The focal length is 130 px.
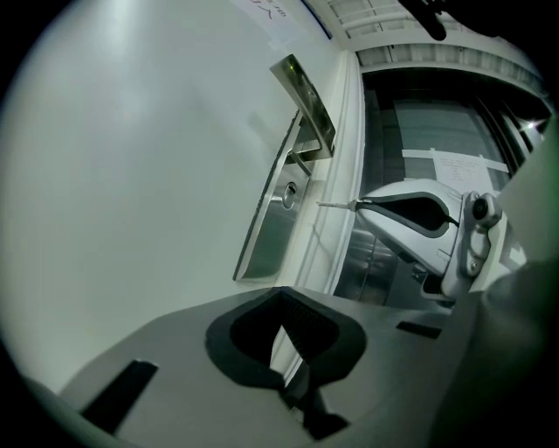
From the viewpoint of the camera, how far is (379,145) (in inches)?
17.67

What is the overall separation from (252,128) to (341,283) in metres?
0.482

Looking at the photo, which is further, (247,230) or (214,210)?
(247,230)

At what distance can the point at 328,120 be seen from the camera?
121 millimetres

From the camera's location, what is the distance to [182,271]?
10.5 cm

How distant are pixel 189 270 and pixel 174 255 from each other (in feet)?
0.072

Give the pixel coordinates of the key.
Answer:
(334, 206)

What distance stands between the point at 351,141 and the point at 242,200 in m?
0.308

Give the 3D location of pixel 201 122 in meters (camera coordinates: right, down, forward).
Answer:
(-0.073, -0.094, 0.095)

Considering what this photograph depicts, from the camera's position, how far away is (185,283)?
107mm

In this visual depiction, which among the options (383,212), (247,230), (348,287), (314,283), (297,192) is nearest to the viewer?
(383,212)

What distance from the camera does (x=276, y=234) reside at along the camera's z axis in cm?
17.3

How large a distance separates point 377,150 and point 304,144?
515 mm

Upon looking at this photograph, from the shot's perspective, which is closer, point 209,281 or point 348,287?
point 209,281

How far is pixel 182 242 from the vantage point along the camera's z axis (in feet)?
0.338

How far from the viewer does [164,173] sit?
0.084m

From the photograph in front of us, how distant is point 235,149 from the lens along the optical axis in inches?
4.94

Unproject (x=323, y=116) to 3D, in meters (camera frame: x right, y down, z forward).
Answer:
(0.048, -0.115, 0.117)
